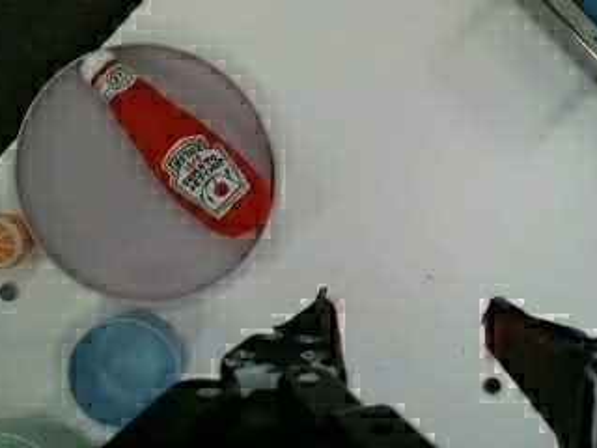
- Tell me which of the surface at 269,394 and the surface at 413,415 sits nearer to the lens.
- the surface at 269,394
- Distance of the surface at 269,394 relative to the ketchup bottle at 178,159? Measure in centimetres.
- 43.6 centimeters
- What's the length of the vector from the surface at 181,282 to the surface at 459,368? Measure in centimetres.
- 29.0 centimeters
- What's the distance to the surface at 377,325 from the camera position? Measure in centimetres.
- 58.0 centimeters
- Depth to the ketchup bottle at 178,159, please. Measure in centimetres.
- 52.3 centimeters
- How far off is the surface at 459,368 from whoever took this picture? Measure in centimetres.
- 58.1 centimeters
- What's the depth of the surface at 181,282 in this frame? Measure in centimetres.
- 55.9 centimeters
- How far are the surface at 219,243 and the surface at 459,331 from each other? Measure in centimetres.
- 25.6 centimeters
